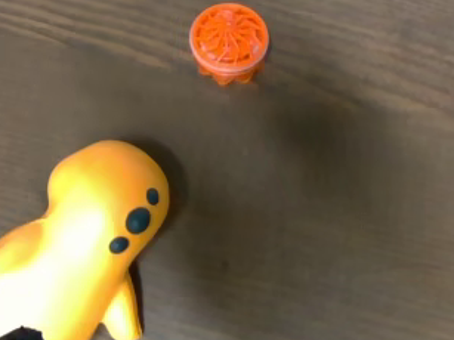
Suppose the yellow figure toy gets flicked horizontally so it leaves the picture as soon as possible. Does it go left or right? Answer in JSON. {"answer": "left"}
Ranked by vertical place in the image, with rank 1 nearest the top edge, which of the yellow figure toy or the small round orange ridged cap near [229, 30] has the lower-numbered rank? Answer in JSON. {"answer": "the small round orange ridged cap"}
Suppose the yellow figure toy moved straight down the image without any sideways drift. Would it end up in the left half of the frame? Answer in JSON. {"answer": "yes"}
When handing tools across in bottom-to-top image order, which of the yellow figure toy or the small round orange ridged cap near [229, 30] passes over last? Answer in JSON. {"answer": "the small round orange ridged cap"}
